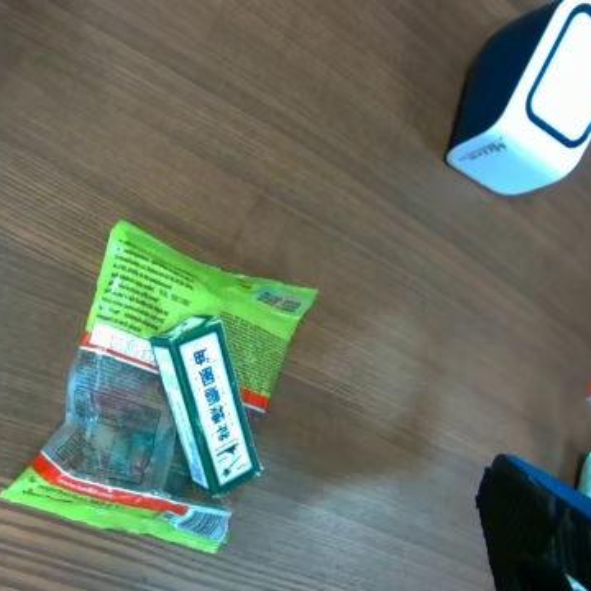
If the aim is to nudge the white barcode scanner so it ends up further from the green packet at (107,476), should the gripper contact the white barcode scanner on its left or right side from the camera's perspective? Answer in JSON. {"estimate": "left"}
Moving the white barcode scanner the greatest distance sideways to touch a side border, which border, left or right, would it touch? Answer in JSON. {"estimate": "left"}
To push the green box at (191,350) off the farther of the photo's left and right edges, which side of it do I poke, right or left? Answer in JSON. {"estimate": "left"}
